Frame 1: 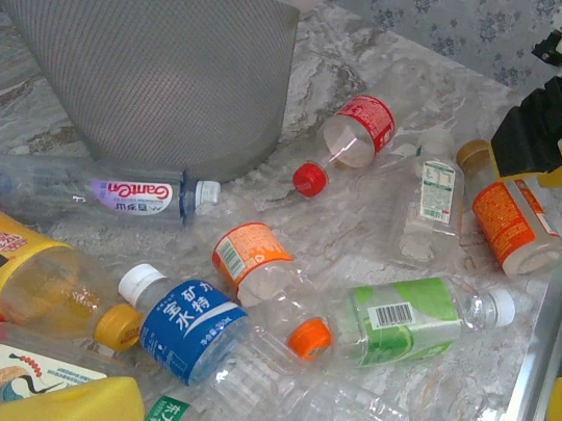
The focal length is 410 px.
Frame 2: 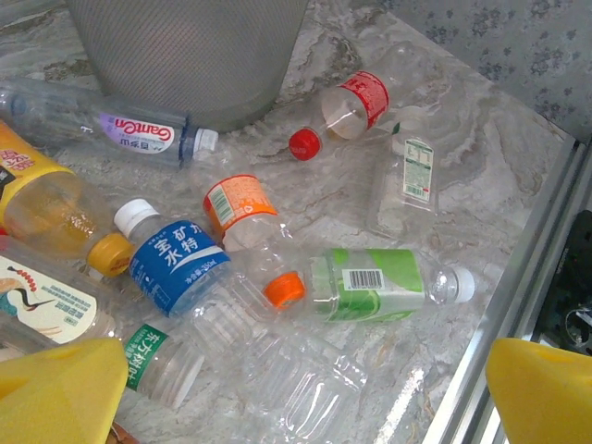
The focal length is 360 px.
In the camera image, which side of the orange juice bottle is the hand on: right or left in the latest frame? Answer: Right
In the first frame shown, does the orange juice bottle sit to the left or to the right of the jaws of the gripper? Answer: Left
